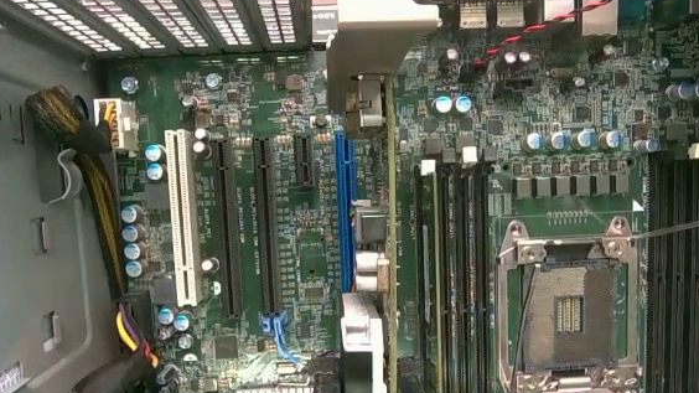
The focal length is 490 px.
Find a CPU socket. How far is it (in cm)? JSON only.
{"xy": [575, 356], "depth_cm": 26.0}
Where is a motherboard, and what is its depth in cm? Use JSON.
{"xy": [533, 156], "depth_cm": 25.2}
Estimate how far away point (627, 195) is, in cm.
25.5
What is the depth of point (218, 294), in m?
0.25
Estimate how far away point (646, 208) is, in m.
0.26
